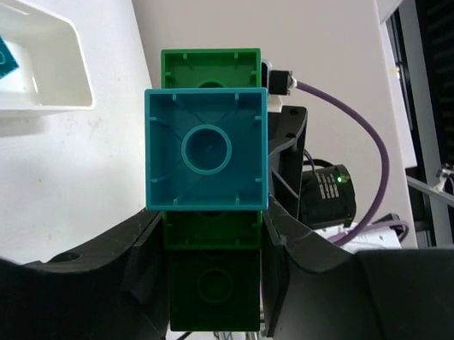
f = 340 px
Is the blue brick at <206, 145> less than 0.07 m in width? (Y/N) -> Y
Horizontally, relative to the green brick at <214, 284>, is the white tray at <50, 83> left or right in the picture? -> left
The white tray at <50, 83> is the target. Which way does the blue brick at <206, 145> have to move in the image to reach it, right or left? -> left
